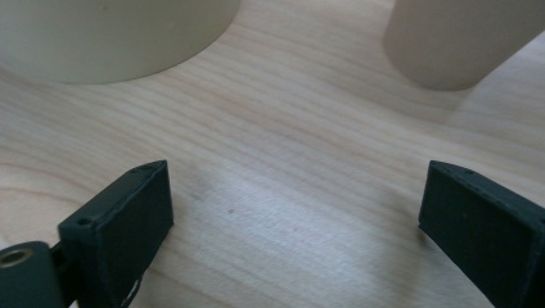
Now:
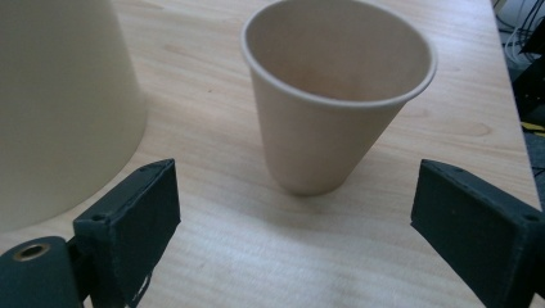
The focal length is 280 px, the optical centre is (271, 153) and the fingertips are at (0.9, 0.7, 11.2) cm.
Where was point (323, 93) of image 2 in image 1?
out of view
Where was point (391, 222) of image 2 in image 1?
[543, 130]
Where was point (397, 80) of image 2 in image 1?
out of view
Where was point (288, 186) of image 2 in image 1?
[413, 76]
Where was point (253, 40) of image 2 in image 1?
out of view
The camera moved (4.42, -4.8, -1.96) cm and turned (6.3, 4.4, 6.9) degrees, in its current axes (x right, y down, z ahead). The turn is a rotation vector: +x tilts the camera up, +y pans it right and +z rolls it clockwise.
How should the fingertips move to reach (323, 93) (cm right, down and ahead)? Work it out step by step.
In image 1: out of view, so can't triangulate
Estimated depth ≈ 16.7 cm
Right of the camera = (x - centre x) * depth / focal length = (323 - 271) * 16.7 / 280 = 3.1 cm
Down from the camera = (y - centre y) * depth / focal length = (93 - 153) * 16.7 / 280 = -3.6 cm
From the fingertips = (right, down, depth) - fingertips = (3.1, -3.6, 16.7) - (0.9, 0.7, 11.2) = (2.2, -4.3, 5.5) cm
If I closed now, would that point be between the fingertips? no
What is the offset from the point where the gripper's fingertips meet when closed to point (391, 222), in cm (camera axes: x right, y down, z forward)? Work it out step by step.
In image 1: (543, 130)
Lens distortion: small
Corrected for the turn = (543, 130) rotated by (-6.3, -4.4, -6.9) degrees = (500, 132)
Parallax in x = 500 - 391 = 109 px
Pixels from centre = 500 - 271 = 229 px
Depth = (focal length * move right - pixels from centre * move ahead) / parallax = (280 * 4.42 - 229 * (-1.96)) / 109 = (1237.6 - (-448.84)) / 109 = 1686.44 / 109 = 15.5 cm
Right of the camera = (x - centre x) * depth / focal length = (391 - 271) * 15.5 / 280 = 6.6 cm
Down from the camera = (y - centre y) * depth / focal length = (222 - 153) * 15.5 / 280 = 3.8 cm
From the fingertips = (right, down, depth) - fingertips = (6.6, 3.8, 15.5) - (0.9, 0.7, 11.2) = (5.7, 3.1, 4.3) cm
If I closed now, would that point be between the fingertips? no
